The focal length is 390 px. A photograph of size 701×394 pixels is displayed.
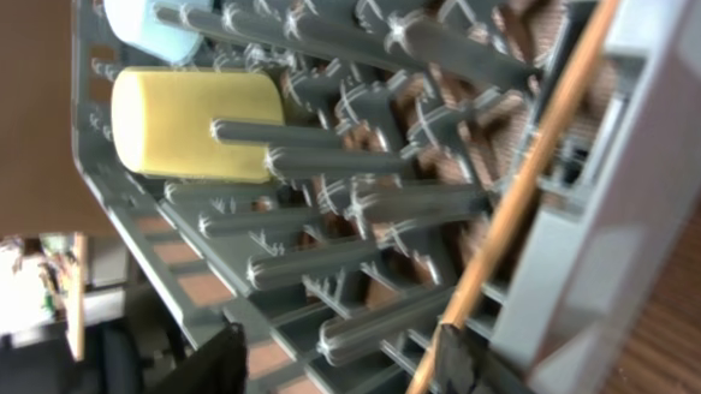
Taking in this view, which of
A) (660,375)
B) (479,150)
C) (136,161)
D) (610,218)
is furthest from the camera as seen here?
(136,161)

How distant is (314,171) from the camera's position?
0.168m

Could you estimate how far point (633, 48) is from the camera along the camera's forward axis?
6.4 cm

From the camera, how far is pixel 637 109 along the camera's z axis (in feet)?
0.210

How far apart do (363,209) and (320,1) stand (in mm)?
164

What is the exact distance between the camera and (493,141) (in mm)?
182

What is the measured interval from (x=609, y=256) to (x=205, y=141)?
197mm

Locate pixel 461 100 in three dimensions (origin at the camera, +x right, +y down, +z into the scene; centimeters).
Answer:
(5.4, -4.8, 19.3)

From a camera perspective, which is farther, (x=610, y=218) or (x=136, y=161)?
(x=136, y=161)

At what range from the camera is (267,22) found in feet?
0.603

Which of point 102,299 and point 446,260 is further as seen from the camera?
point 102,299

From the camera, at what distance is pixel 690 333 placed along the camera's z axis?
139 mm

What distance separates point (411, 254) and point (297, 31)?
0.360 ft

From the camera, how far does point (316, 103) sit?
0.246m

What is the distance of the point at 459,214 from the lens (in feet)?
0.509

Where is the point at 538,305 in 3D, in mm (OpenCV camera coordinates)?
(37, 21, 76)

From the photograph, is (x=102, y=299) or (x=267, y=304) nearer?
(x=267, y=304)

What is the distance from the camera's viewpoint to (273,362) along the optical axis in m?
0.198

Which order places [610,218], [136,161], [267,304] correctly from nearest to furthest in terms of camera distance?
1. [610,218]
2. [136,161]
3. [267,304]

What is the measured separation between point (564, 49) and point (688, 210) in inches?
2.80

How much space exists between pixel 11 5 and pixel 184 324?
466 mm

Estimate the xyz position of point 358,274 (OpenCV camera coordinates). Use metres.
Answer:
(0.005, 0.048, 0.243)

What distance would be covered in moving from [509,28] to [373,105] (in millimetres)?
74
